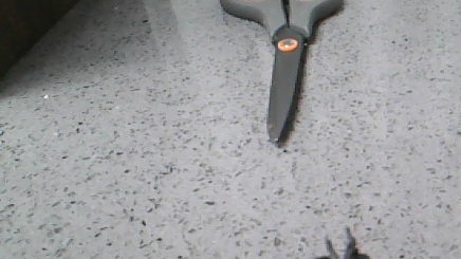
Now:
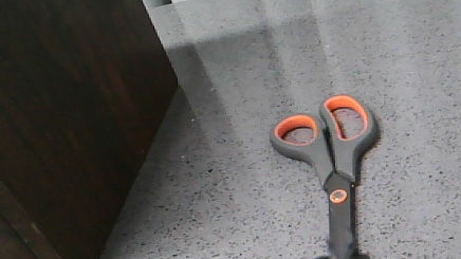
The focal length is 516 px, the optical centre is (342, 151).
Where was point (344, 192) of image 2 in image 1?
[295, 42]
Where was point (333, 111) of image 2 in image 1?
out of view
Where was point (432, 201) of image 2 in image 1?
[393, 61]
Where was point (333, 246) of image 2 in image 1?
[274, 89]
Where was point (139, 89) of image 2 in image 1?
out of view
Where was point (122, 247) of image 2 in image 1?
[25, 75]
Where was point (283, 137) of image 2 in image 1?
out of view
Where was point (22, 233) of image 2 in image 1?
out of view
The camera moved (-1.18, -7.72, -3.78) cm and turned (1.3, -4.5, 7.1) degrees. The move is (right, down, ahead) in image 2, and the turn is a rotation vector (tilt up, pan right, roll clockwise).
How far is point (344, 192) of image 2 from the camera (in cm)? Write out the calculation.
In image 1: (295, 42)
Lens distortion: small
With the camera's turn undone = (295, 42) rotated by (-1.3, 4.5, -7.1) degrees = (323, 59)
Disparity in y = 59 - 192 = -133 px
Pixels from centre = 59 - 151 = -92 px
Depth = (focal length * move down - pixels from centre * move ahead) / disparity = (516 * (-7.72) - (-92) * (-3.78)) / (-133) = (-3983.52 - 347.76) / (-133) = -4331.28 / (-133) = 32.6 cm
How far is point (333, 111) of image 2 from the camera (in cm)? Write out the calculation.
In image 1: out of view, so can't triangulate
Depth: about 42.5 cm
